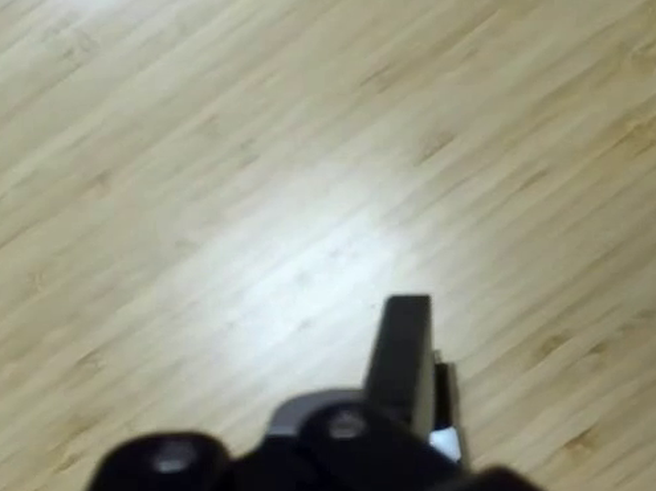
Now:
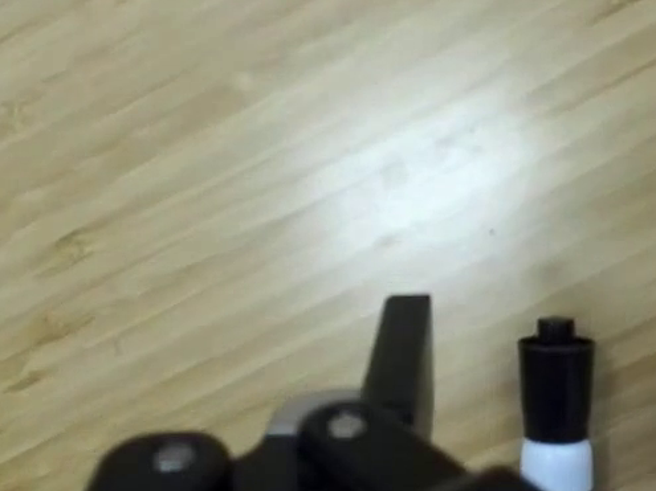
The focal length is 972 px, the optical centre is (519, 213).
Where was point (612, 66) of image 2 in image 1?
[433, 189]
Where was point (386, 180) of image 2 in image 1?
[299, 283]
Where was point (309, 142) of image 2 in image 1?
[244, 267]
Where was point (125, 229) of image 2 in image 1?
[125, 345]
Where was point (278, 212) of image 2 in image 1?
[230, 316]
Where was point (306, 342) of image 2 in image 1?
[262, 399]
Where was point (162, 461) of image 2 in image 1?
on the gripper
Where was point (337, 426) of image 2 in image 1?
on the gripper
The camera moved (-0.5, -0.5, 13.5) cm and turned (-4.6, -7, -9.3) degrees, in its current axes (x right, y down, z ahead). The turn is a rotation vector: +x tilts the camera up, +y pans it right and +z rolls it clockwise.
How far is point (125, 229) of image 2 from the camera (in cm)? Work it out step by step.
In image 1: (125, 345)
Lens distortion: small
With the camera's turn undone = (125, 345) rotated by (4.6, 7, 9.3) degrees = (250, 210)
Parallax in x = 250 - 125 = 125 px
Pixels from centre = 250 - 519 = -269 px
Depth = (focal length * move right - pixels from centre * move ahead) / parallax = (972 * (-0.5) - (-269) * 13.5) / 125 = (-486 - (-3631.5)) / 125 = 3145.5 / 125 = 25.2 cm
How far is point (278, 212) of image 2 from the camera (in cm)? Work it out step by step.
In image 1: (230, 316)
Lens distortion: small
With the camera's turn undone = (230, 316) rotated by (4.6, 7, 9.3) degrees = (350, 199)
Parallax in x = 350 - 278 = 72 px
Pixels from centre = 350 - 519 = -169 px
Depth = (focal length * move right - pixels from centre * move ahead) / parallax = (972 * (-0.5) - (-169) * 13.5) / 72 = (-486 - (-2281.5)) / 72 = 1795.5 / 72 = 24.9 cm
